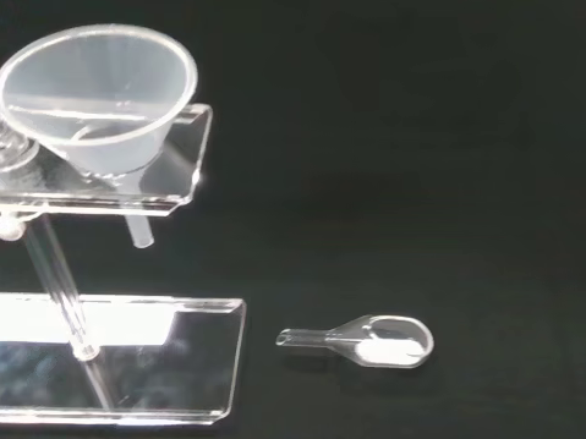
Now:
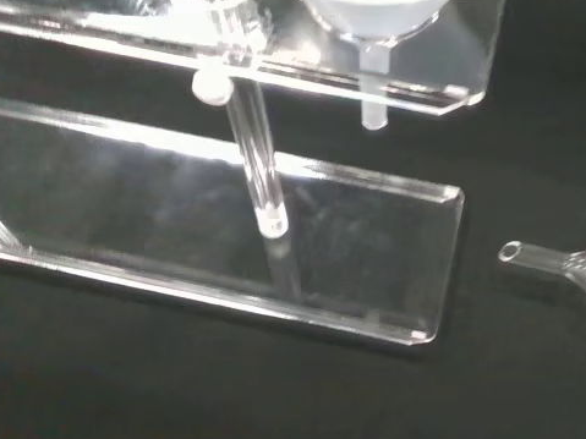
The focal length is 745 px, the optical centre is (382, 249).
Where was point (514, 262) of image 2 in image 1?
[288, 344]
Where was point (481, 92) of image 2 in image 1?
[188, 195]
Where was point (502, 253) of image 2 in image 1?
[277, 340]
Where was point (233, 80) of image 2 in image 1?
[28, 223]
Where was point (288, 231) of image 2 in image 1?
[100, 353]
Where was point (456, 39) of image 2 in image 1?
[176, 168]
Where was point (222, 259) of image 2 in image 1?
[43, 385]
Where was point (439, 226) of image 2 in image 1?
[227, 330]
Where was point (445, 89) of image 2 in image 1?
[167, 197]
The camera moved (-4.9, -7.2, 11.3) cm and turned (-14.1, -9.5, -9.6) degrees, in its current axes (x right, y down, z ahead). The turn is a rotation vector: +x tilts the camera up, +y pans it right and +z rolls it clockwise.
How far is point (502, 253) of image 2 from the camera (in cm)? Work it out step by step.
Same point in image 1: (277, 340)
Lens distortion: small
Corrected for the turn = (277, 340) rotated by (14.1, 9.5, 9.6) degrees = (403, 148)
Shift in y = 148 - 253 = -105 px
Pixels from centre = 148 - 249 = -101 px
Depth = (focal length * move down - pixels from centre * move ahead) / shift = (745 * (-7.2) - (-101) * 11.3) / (-105) = (-5364 - (-1141.3)) / (-105) = -4222.7 / (-105) = 40.2 cm
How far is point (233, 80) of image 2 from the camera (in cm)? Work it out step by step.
Same point in image 1: (28, 223)
Lens distortion: small
Corrected for the turn = (28, 223) rotated by (14.1, 9.5, 9.6) degrees = (181, -7)
Shift in y = -7 - 80 = -87 px
Pixels from centre = -7 - 249 = -256 px
Depth = (focal length * move down - pixels from centre * move ahead) / shift = (745 * (-7.2) - (-256) * 11.3) / (-87) = (-5364 - (-2892.8)) / (-87) = -2471.2 / (-87) = 28.4 cm
